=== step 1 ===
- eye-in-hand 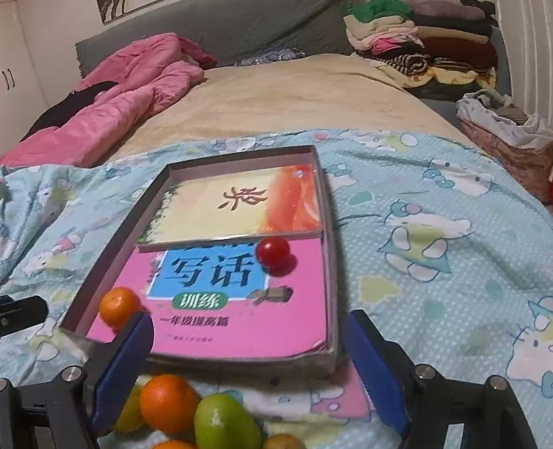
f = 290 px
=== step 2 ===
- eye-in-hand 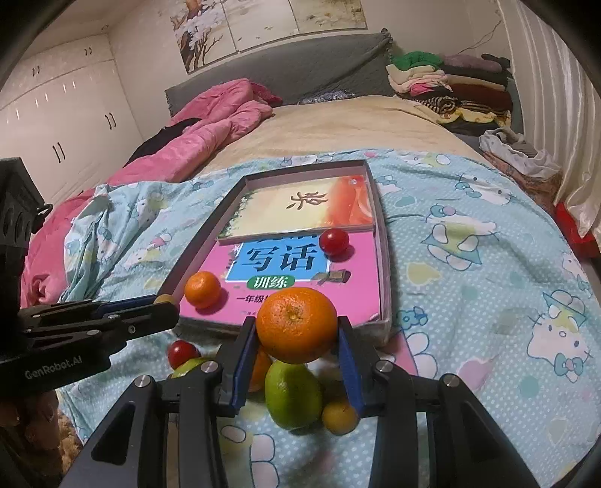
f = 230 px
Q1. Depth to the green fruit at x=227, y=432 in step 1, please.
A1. 129 mm.

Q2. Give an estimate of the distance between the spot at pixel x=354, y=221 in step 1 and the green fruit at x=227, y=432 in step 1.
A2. 226 mm.

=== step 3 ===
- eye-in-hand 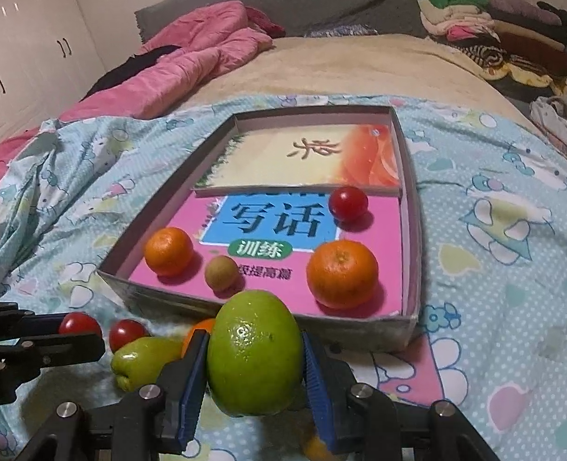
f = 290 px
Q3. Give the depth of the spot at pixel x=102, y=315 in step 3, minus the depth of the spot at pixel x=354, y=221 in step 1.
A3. -104 mm.

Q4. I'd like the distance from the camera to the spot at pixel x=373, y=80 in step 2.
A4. 1348 mm.

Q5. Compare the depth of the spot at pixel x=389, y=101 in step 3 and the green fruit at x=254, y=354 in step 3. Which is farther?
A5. The spot at pixel x=389, y=101 in step 3.

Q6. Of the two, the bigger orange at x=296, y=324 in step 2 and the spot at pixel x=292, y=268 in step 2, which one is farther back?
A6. The spot at pixel x=292, y=268 in step 2.

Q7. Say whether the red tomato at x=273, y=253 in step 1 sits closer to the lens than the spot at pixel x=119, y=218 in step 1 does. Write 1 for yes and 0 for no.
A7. 1

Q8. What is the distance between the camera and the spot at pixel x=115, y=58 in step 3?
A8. 1996 mm.

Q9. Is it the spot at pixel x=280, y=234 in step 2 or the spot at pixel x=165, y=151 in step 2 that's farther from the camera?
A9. The spot at pixel x=165, y=151 in step 2.

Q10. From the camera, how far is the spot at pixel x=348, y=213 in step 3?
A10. 208 mm.

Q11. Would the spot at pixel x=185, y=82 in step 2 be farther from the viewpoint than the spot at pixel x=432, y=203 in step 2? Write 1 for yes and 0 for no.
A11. 1

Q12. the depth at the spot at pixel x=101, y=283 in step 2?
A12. 313 mm.

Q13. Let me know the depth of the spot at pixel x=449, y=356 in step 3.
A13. 125 mm.

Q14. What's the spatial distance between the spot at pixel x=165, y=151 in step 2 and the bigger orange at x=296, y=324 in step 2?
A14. 799 mm.

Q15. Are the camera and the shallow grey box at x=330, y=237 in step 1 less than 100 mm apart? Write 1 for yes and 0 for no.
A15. 0

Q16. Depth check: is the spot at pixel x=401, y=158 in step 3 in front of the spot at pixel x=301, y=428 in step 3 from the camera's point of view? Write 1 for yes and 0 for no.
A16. 0

